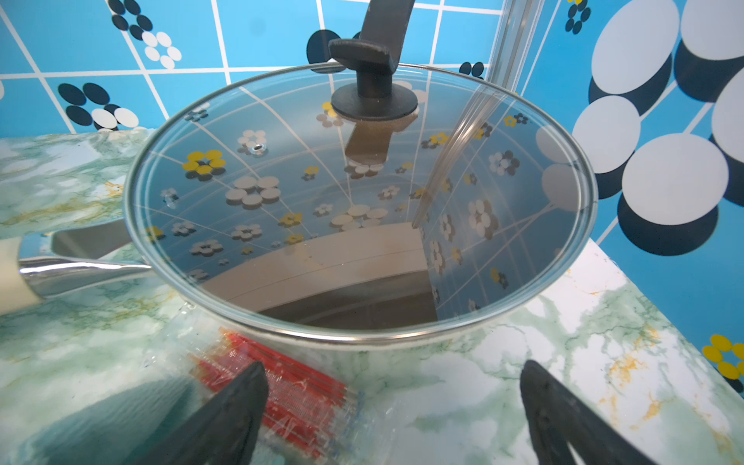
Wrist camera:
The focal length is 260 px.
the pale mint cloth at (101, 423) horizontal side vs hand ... Left
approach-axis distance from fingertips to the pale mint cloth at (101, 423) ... 2 cm
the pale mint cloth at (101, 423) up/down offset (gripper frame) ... 7 cm down
